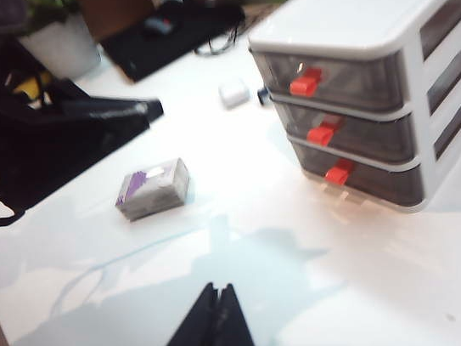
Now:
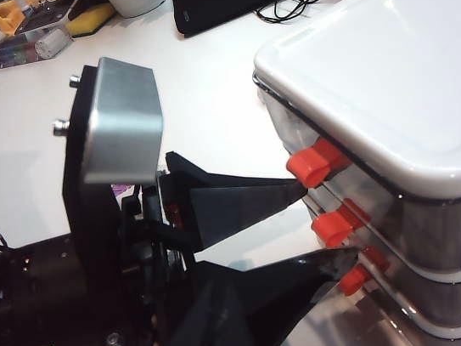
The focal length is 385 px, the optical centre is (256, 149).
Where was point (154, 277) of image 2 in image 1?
moved
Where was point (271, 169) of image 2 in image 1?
[252, 147]
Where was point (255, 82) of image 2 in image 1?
[252, 52]
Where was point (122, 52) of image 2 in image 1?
hidden
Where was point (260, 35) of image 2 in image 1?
[203, 68]
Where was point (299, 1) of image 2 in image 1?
[228, 35]
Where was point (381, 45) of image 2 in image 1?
[325, 12]
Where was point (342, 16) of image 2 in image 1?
[294, 6]
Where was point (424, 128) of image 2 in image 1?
[365, 32]
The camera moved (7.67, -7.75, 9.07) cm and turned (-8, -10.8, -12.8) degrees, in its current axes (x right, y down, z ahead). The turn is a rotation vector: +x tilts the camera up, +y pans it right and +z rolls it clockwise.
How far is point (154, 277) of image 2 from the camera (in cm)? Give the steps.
In image 1: it moved, so can't triangulate
Estimated depth ≈ 15.5 cm
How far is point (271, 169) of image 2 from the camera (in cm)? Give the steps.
In image 1: (252, 147)
Lens distortion: small
Corrected for the turn = (252, 147) rotated by (8, 10.8, 12.8) degrees = (332, 100)
Shift in y = 100 - 169 = -69 px
Pixels from centre = 100 - 149 = -49 px
Depth = (focal length · move down - pixels from centre · move ahead) / shift = (385 · (-7.75) - (-49) · 9.07) / (-69) = (-2983.75 - (-444.43)) / (-69) = -2539.32 / (-69) = 36.8 cm
